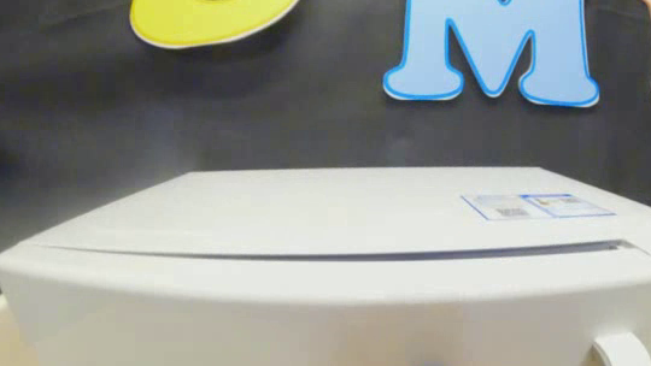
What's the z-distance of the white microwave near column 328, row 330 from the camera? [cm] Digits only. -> 13.5
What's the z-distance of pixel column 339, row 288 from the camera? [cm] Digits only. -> 13.4
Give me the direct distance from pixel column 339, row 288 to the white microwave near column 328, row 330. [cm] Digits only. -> 2.0
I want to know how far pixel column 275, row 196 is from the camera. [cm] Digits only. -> 28.9
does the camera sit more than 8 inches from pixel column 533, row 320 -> No
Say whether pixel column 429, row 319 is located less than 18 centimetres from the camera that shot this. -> Yes
